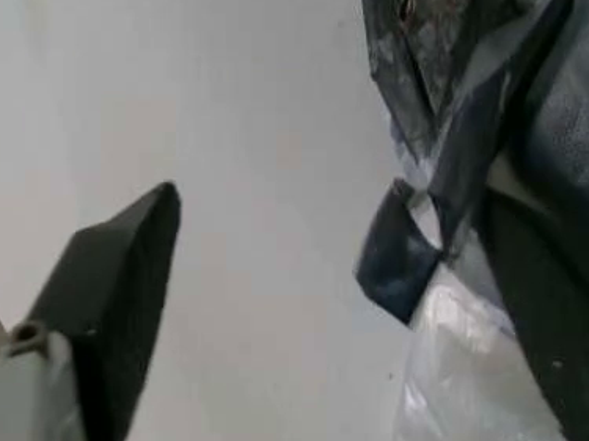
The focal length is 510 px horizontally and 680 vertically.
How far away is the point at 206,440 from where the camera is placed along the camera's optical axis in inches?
16.79

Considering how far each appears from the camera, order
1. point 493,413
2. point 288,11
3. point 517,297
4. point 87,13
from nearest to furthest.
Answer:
point 517,297 → point 493,413 → point 288,11 → point 87,13

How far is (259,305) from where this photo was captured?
30.4cm

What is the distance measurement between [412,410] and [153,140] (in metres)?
0.200

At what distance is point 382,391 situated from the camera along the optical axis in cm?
25.7

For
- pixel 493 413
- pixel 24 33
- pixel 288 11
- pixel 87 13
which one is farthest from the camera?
pixel 24 33

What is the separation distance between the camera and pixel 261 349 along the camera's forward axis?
319mm

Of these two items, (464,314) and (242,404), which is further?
(242,404)

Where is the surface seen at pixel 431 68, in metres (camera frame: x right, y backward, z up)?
(0.041, -0.154, 0.034)

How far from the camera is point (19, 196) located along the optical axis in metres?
0.539

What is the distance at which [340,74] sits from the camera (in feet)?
0.684

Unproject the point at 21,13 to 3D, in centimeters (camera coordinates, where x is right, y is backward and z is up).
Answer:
(-21.4, -38.7, 12.2)

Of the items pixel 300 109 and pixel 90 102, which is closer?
pixel 300 109

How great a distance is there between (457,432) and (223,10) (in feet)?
0.560

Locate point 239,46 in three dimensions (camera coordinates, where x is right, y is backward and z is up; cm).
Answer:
(-2.6, -24.1, 6.2)

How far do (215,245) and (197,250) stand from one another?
2.4 centimetres

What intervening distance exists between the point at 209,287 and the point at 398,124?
196 millimetres

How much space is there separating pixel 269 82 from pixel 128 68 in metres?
0.123

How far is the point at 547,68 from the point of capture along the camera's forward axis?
12.7 centimetres

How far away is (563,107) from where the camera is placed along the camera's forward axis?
12.4 cm

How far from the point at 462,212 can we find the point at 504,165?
15mm

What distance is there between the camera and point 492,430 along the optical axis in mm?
178

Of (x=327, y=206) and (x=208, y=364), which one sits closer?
(x=327, y=206)
